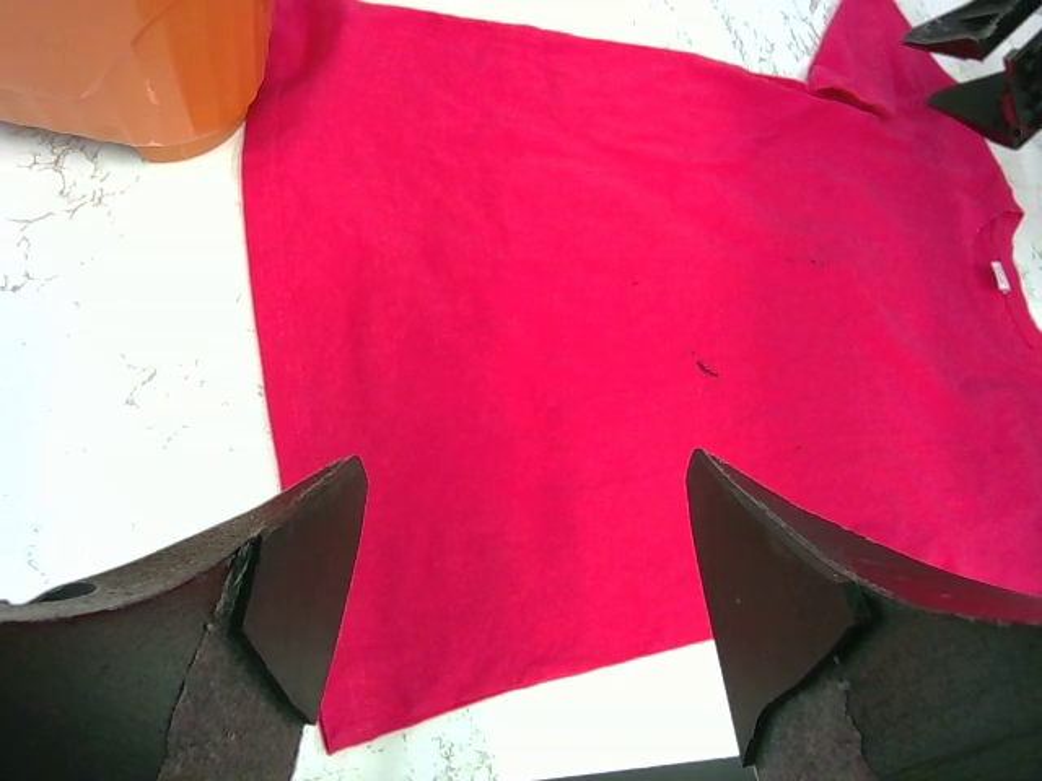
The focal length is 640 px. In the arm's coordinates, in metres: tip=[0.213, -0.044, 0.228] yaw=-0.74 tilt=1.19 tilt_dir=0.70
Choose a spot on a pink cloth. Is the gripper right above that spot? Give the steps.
Pink cloth: pixel (556, 264)
Where the gripper would land: (402, 537)
Gap right in the picture: about 0.090 m
Gap up in the picture: about 0.176 m
Picture right, in the arm's axes = (cos(yaw), sin(yaw)) = (cos(-0.74), sin(-0.74)) = (0.738, -0.674)
Picture up, in the arm's axes = (-sin(yaw), cos(yaw)) = (0.674, 0.738)
Move = gap right * picture right + gap up * picture up = 0.090 * (0.738, -0.674) + 0.176 * (0.674, 0.738) = (0.185, 0.069) m
New position = tip + move = (0.213, -0.044) + (0.185, 0.069) = (0.398, 0.025) m
Distance to move = sqrt(0.185^2 + 0.069^2) = 0.197 m
Lined up (within 0.02 m)? 0.197 >= 0.02, so no
